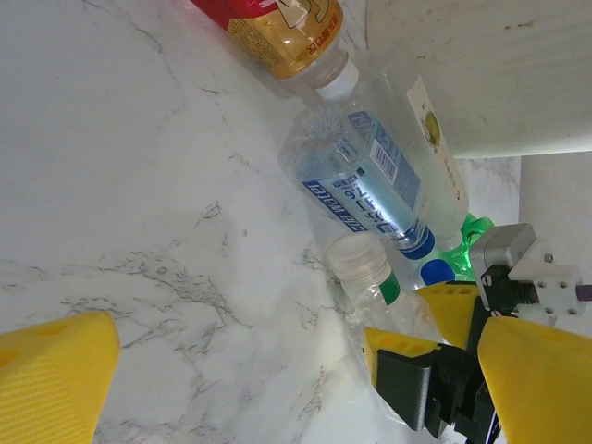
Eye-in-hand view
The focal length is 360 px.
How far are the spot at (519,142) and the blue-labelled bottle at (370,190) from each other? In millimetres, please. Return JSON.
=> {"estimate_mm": 171}
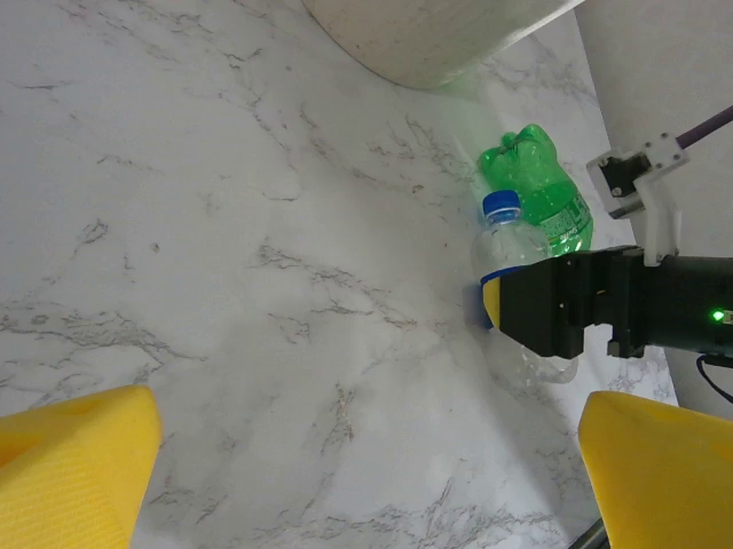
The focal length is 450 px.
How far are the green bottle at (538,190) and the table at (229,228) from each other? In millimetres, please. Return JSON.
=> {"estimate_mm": 253}
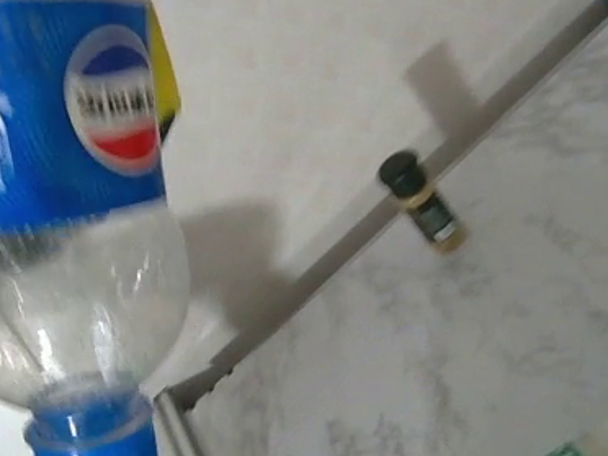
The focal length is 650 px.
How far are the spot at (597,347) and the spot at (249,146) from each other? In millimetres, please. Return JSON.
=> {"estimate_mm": 396}
